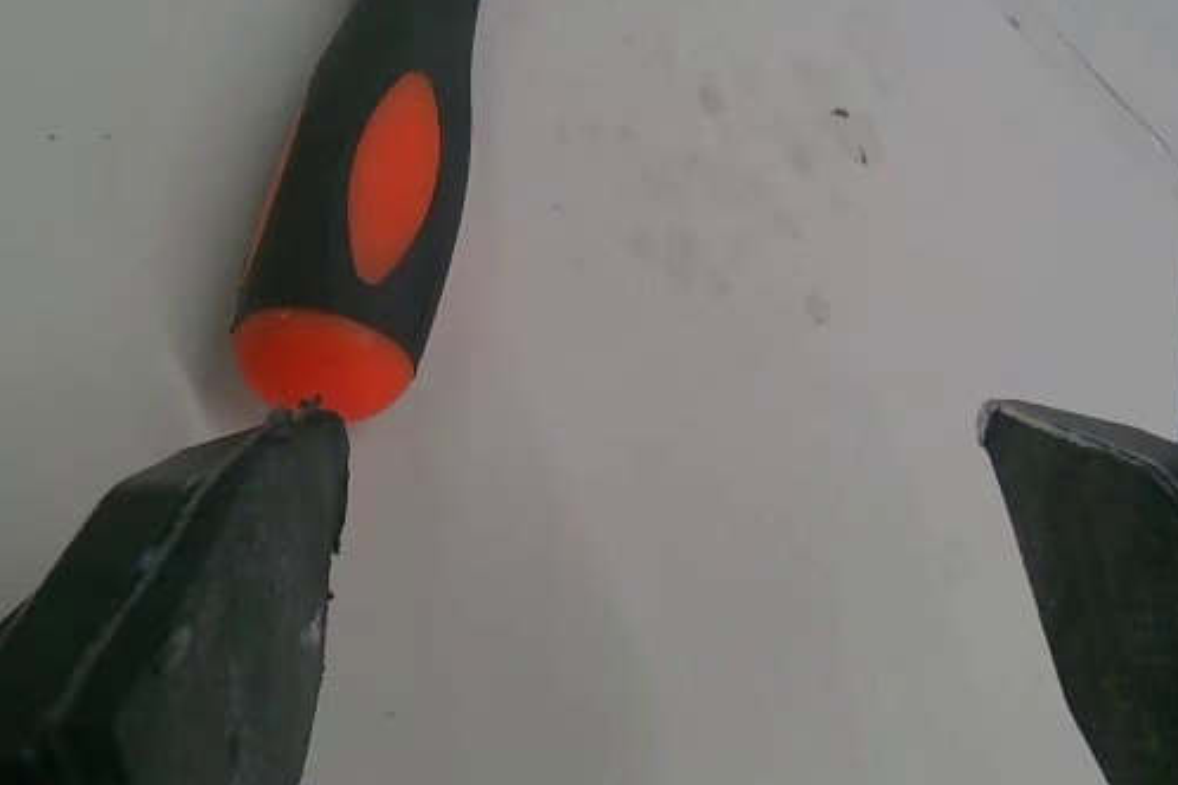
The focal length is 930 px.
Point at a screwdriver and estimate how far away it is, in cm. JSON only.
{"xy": [348, 261], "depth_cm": 11.7}
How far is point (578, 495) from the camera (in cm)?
14.9
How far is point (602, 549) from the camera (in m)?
0.148
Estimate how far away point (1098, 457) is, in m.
0.077
